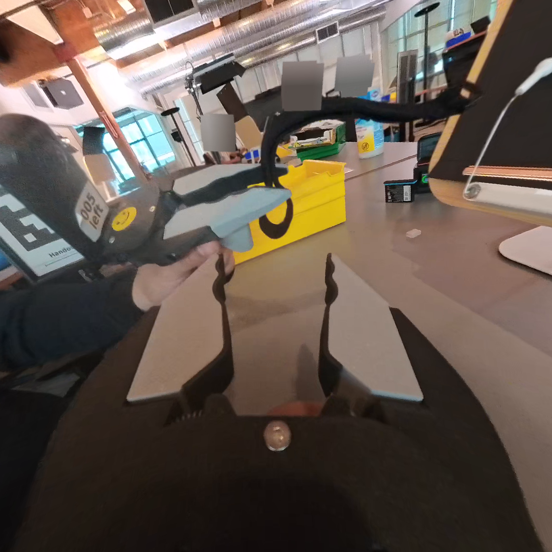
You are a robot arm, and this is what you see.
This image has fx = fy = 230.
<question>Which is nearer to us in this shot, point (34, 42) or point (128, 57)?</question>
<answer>Point (34, 42)</answer>
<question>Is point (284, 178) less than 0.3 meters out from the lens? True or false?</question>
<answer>False</answer>
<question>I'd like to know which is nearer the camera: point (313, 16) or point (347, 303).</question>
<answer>Point (347, 303)</answer>
